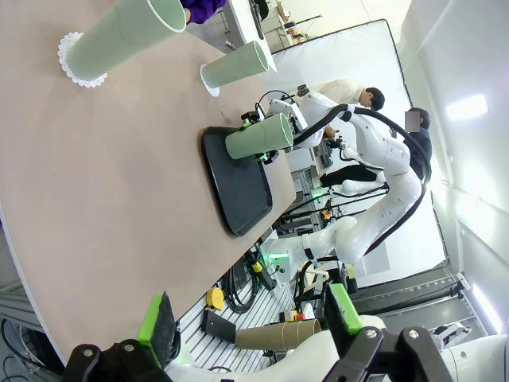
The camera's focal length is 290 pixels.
From the camera's point of view, is the white coaster seen at (69,39) or the cup seen at (267,135) farther away?
Answer:
The cup.
check: width of the cup seen at (267,135) < 15 cm? (Y/N)
Answer:
Y.
How much does the cup seen at (267,135) measure along its longest side? Round it.
Answer:
About 17 cm.
Find the distance between the cup seen at (267,135) and the white coaster seen at (69,39). Round it.
Answer:
About 47 cm.
